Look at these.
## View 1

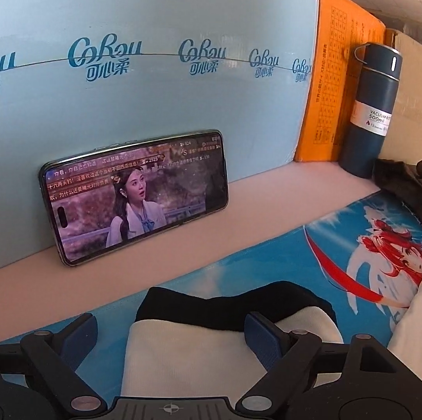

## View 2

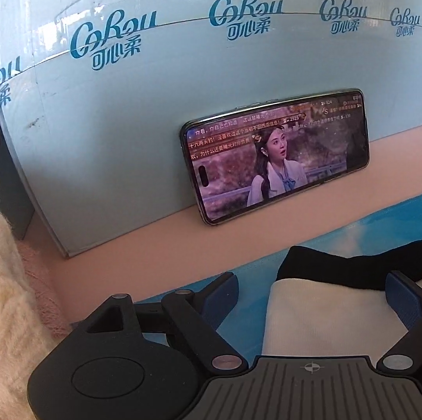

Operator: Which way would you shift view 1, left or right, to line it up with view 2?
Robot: Right
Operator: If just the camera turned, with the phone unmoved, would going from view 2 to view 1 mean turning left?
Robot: No
